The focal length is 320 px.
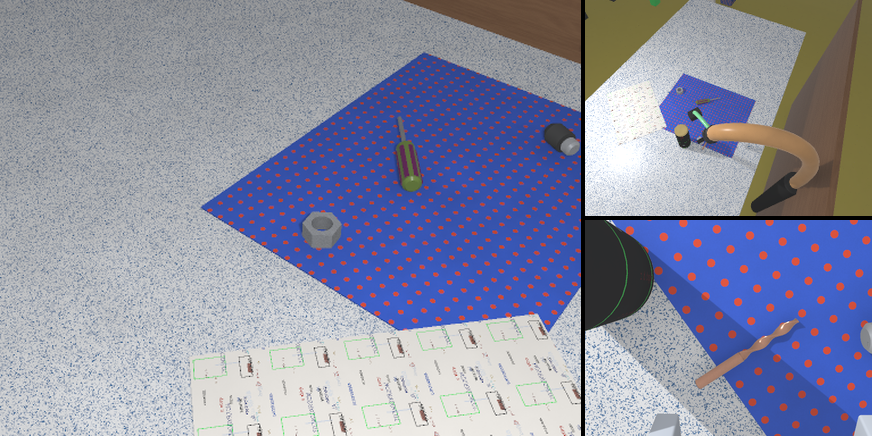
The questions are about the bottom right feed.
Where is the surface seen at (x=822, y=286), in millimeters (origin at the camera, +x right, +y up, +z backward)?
(58, 26, -196)

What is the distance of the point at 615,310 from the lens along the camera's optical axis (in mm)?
134

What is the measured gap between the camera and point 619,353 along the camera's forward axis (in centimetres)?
19.7

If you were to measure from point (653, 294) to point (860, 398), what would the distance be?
0.147 metres

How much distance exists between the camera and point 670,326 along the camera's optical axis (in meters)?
0.197

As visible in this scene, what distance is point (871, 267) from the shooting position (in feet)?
0.644

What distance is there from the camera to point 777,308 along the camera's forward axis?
0.197 metres

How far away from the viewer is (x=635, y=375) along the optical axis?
7.86 inches

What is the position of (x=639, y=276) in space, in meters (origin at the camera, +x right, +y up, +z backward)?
(-0.043, 0.024, -0.150)

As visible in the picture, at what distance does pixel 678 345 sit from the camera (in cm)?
19.8

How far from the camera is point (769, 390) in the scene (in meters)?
0.203

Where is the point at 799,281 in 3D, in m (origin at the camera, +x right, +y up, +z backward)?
(0.044, 0.029, -0.195)

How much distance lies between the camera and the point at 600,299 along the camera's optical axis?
10.5 centimetres

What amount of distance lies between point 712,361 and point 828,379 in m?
0.075

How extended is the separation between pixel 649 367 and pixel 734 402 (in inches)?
2.30

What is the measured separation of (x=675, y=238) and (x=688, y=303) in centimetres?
4.0
